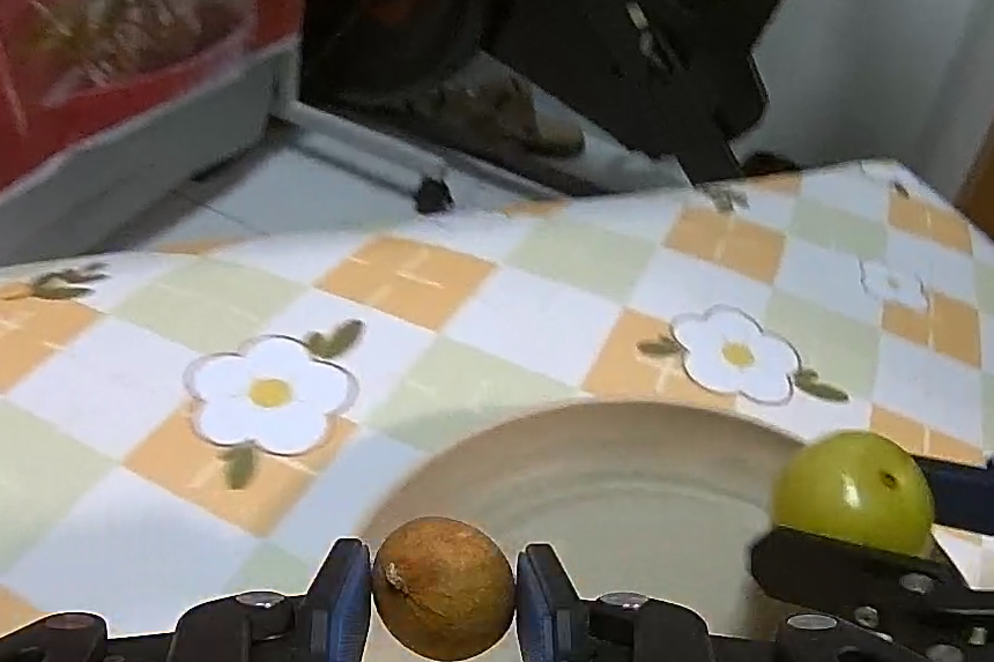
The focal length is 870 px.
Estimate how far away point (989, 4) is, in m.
1.004
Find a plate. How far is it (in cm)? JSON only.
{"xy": [651, 497], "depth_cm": 26.3}
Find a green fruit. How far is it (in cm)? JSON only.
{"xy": [857, 486], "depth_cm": 19.9}
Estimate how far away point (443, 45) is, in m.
1.205
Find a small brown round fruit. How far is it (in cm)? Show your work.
Pixel: (439, 575)
Edges: (443, 518), (443, 661)
Size in pixels = 661 - 518 = 143 px
Actual size ≈ 2.6 cm
Distance = focal length · actual size / size in pixels = 870 · 2.6 / 143 = 15.8 cm
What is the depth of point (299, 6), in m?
1.151
